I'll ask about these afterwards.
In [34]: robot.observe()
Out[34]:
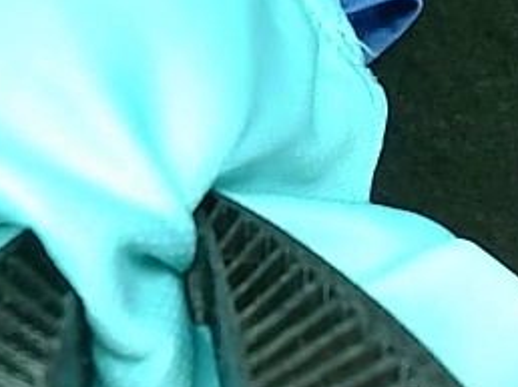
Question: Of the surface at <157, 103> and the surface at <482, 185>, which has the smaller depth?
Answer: The surface at <157, 103>

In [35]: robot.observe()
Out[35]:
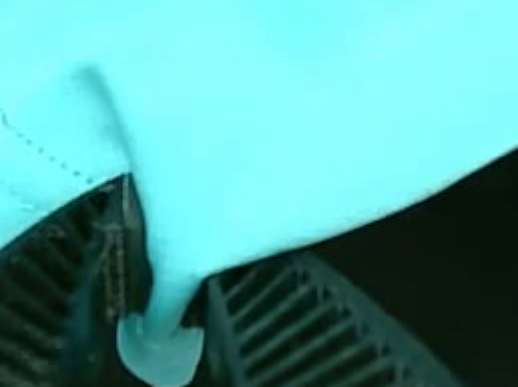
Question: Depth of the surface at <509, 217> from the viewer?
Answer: 26.2 cm

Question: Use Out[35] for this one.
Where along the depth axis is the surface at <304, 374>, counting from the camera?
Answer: 9.7 cm

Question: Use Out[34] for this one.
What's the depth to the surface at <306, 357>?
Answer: 10.1 cm

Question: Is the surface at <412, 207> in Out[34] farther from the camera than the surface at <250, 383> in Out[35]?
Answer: Yes

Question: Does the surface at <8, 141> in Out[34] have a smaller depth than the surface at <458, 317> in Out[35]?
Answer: Yes

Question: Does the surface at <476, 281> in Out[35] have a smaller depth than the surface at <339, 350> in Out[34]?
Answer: No

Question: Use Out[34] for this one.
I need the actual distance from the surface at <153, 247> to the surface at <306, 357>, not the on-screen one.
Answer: 3.0 cm

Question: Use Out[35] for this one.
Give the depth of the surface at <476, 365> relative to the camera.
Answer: 28.2 cm

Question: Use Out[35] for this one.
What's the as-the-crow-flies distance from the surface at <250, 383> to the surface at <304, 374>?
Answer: 0.6 cm

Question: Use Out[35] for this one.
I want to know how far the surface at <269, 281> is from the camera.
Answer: 11.2 cm

